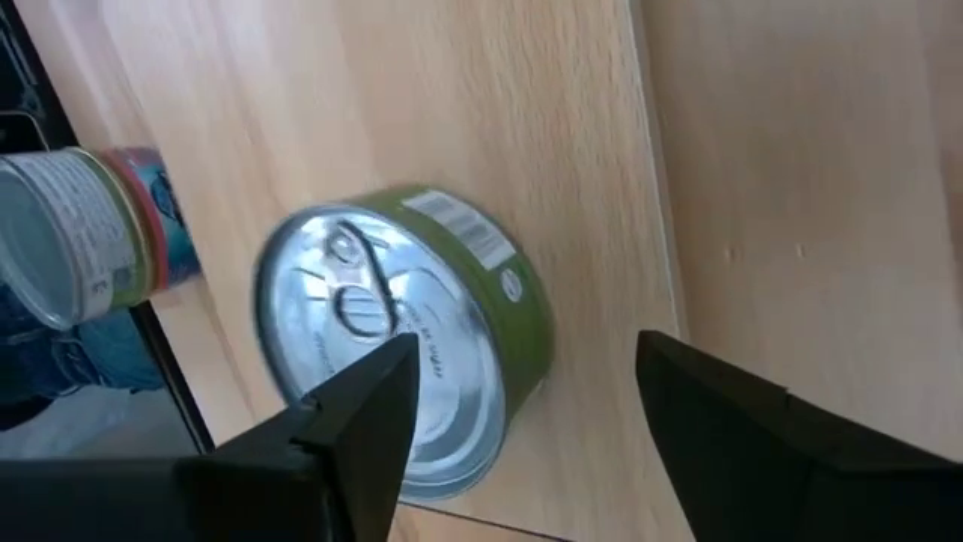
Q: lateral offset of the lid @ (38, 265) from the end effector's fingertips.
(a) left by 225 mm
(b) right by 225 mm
(a) left by 225 mm
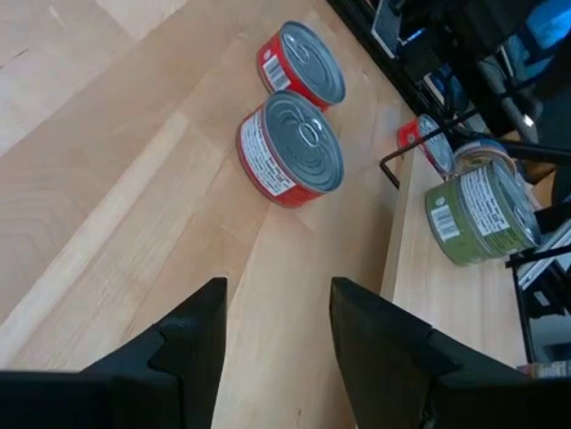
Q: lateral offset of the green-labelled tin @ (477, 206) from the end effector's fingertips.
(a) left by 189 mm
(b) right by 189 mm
(b) right by 189 mm
